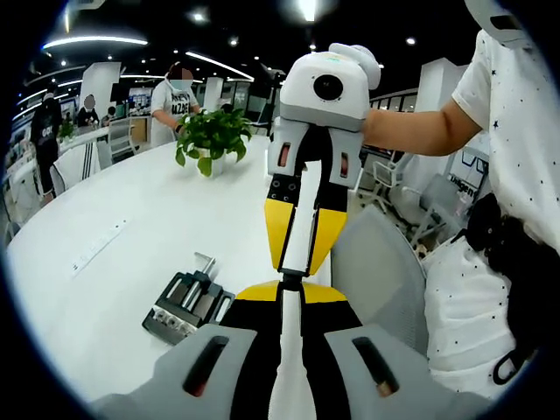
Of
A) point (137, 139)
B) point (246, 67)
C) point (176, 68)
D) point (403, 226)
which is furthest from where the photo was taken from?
point (246, 67)

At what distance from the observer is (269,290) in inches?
3.83

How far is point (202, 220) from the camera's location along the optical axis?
0.505 m

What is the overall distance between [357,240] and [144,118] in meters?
4.546

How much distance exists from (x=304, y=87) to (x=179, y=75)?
5.565ft

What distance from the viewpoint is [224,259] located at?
1.310 feet

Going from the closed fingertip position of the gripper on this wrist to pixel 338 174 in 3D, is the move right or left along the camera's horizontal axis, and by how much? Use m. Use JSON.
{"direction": "right", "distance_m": 0.039}

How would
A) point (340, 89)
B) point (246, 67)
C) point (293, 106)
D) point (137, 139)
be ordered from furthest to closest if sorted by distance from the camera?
point (246, 67) → point (137, 139) → point (293, 106) → point (340, 89)

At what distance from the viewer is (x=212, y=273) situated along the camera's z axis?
356 mm

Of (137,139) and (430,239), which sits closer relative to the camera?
(430,239)

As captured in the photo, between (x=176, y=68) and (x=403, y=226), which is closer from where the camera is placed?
(x=176, y=68)

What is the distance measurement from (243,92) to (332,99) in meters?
6.202

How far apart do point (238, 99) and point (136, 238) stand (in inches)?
235.81

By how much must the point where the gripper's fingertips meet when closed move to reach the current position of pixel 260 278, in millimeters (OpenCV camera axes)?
(-59, 104, 259)

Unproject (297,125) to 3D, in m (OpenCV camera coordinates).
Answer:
(0.011, -0.073, 0.161)

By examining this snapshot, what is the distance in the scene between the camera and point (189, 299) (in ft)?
0.838

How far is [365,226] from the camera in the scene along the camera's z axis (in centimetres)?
41.6

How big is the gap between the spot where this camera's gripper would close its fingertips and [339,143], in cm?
12.7

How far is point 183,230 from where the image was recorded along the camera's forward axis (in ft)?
1.467

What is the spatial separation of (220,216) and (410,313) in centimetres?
53.3

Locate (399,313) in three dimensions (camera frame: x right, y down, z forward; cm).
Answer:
(18.2, 17.7, 21.7)

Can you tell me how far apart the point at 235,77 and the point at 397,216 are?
19.423ft

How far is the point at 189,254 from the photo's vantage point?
384 millimetres

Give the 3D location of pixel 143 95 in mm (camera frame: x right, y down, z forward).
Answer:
(-4244, -3220, 3571)

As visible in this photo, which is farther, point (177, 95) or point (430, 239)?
point (430, 239)

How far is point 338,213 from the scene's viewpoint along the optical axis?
0.135m

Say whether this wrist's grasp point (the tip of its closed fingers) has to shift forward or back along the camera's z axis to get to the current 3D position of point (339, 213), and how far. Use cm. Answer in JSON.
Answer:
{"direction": "forward", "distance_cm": 1.9}
